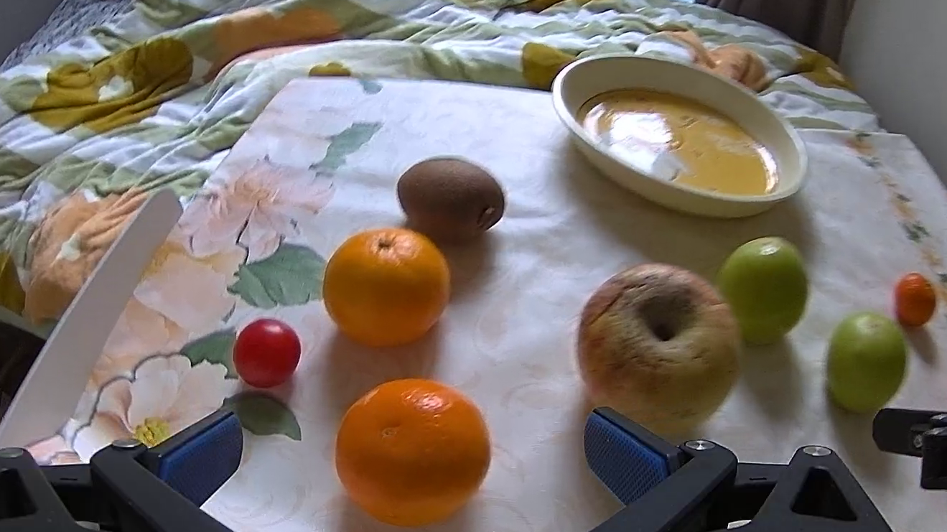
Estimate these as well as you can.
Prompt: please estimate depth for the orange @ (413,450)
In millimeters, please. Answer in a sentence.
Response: The depth of the orange @ (413,450) is 178 mm.

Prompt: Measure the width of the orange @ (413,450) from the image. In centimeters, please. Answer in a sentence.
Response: The orange @ (413,450) has a width of 5.7 cm.

